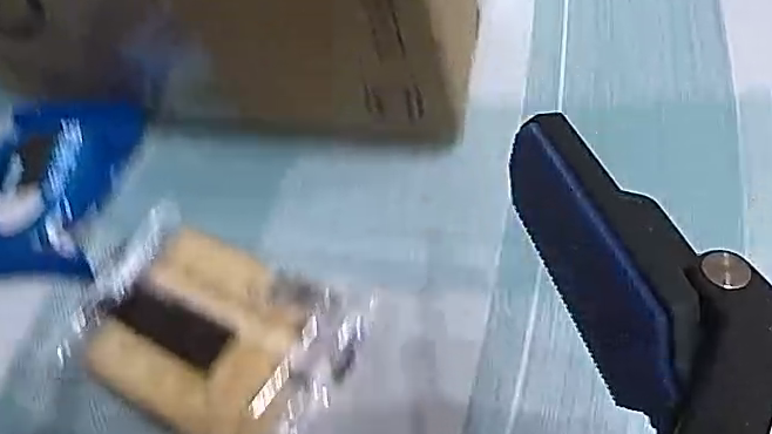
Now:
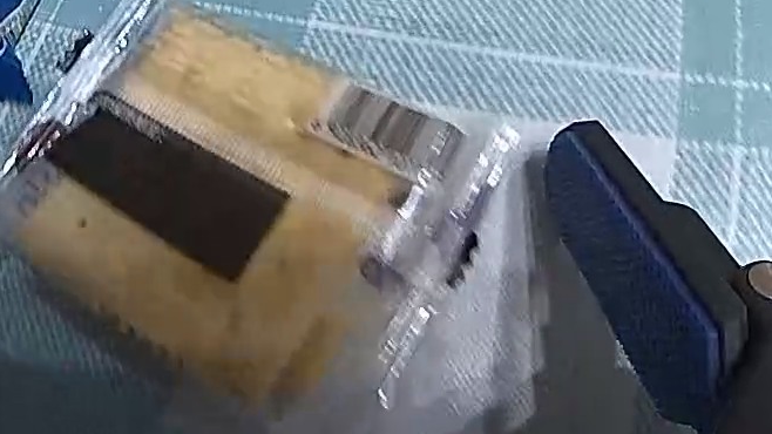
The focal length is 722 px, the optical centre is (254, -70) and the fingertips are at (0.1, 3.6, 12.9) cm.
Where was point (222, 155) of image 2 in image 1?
[203, 310]
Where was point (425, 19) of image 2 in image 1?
[334, 231]
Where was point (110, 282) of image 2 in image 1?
[139, 381]
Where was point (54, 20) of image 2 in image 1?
[108, 233]
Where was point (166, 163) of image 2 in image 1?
[172, 314]
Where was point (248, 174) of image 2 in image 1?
[217, 320]
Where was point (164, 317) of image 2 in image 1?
[169, 399]
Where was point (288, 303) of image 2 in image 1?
[238, 389]
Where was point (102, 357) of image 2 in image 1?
[135, 431]
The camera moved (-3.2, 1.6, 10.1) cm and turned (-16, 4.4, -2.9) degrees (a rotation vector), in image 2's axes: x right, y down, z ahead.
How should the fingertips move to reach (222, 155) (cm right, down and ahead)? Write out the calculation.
Same point in image 1: (203, 310)
Lens distortion: too large to triangulate
Depth ≈ 12.8 cm
Right of the camera = (x - centre x) × depth / focal length = (222 - 254) × 12.8 / 722 = -0.6 cm
Down from the camera = (y - centre y) × depth / focal length = (155 - (-70)) × 12.8 / 722 = 4.0 cm
From the fingertips = (right, down, depth) - fingertips = (-0.6, 4.0, 12.8) - (0.1, 3.6, 12.9) = (-0.7, 0.4, -0.1) cm
Between the fingers? yes
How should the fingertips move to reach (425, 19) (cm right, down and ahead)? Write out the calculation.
Same point in image 1: (334, 231)
Lens distortion: large, but it has little effect on this depth
With the camera's turn undone = (334, 231) rotated by (16, -4.4, 2.9) degrees = (265, 15)
Disparity in x = 265 - 425 = -160 px
Pixels from centre = 265 - 254 = 11 px
Depth = (focal length × move right - pixels from centre × move ahead) / disparity = (722 × (-3.2) - 11 × 10.1) / (-160) = (-2310.4 - 111.1) / (-160) = -2421.5 / (-160) = 15.1 cm
Right of the camera = (x - centre x) × depth / focal length = (425 - 254) × 15.1 / 722 = 3.6 cm
Down from the camera = (y - centre y) × depth / focal length = (19 - (-70)) × 15.1 / 722 = 1.9 cm
From the fingertips = (right, down, depth) - fingertips = (3.6, 1.9, 15.1) - (0.1, 3.6, 12.9) = (3.5, -1.7, 2.2) cm
Between the fingers? no
